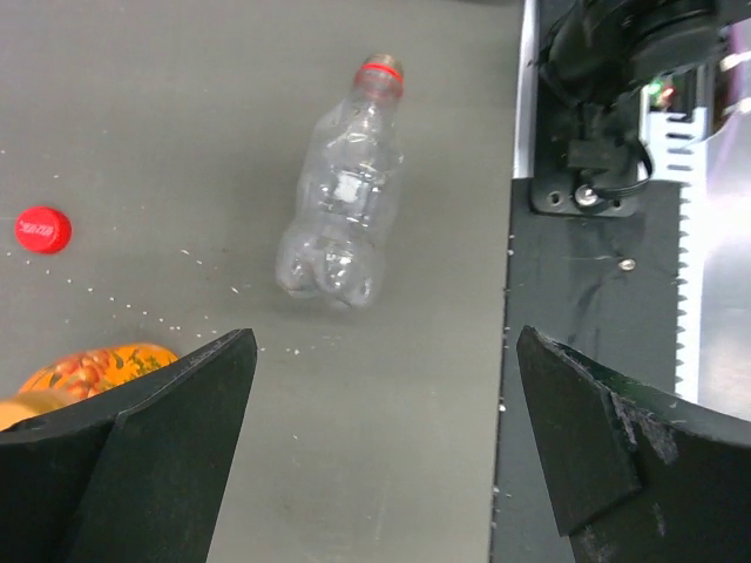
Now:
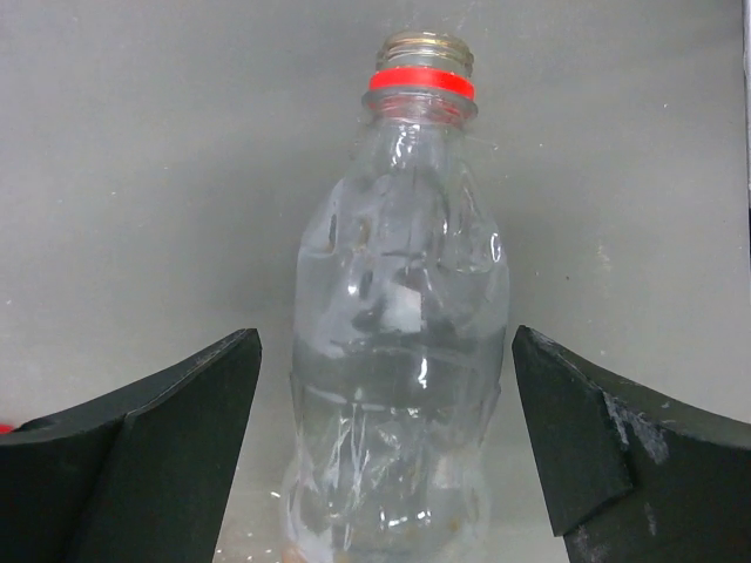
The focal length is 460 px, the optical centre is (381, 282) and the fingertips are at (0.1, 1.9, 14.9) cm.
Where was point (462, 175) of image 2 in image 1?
[392, 126]
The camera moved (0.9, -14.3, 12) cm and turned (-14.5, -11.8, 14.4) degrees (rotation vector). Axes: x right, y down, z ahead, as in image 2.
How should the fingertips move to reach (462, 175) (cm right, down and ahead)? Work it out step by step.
In image 1: (392, 126)
Lens distortion: small
Corrected for the turn = (392, 126) rotated by (14.5, 11.8, -14.4) degrees = (434, -33)
Parallax in y = -33 - 175 = -208 px
Pixels from centre = -33 - 282 = -315 px
Depth = (focal length * move down - pixels from centre * move ahead) / parallax = (460 * (-14.3) - (-315) * 12) / (-208) = (-6578 - (-3780)) / (-208) = -2798 / (-208) = 13.5 cm
Right of the camera = (x - centre x) * depth / focal length = (462 - 381) * 13.5 / 460 = 2.4 cm
Down from the camera = (y - centre y) * depth / focal length = (175 - 282) * 13.5 / 460 = -3.1 cm
From the fingertips = (right, down, depth) - fingertips = (2.4, -3.1, 13.5) - (0.1, 1.9, 14.9) = (2.3, -5.0, -1.4) cm
Between the fingers? no
